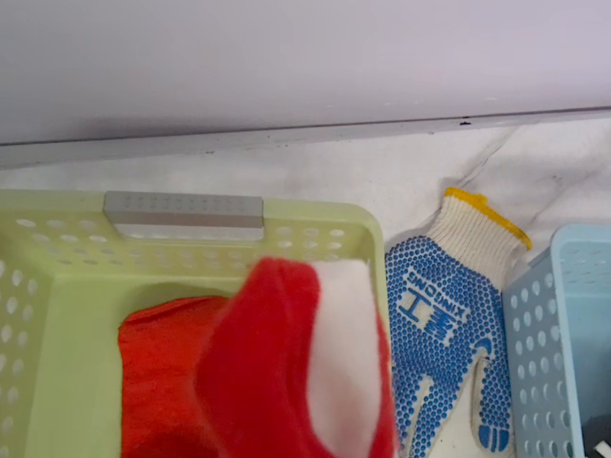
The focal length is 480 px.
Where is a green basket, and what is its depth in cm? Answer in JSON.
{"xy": [59, 260], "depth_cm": 28.7}
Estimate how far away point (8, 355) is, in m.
0.260
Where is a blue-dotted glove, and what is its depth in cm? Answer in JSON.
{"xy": [446, 269], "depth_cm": 34.4}
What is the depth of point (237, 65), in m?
0.320
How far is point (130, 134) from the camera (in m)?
0.362
